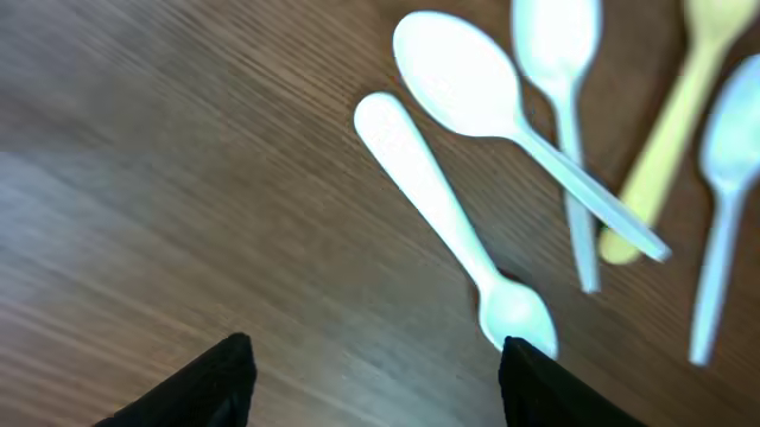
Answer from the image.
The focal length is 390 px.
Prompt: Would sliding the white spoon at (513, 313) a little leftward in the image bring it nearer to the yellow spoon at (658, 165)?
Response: No

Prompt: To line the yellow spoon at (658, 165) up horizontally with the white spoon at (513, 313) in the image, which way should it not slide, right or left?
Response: Right

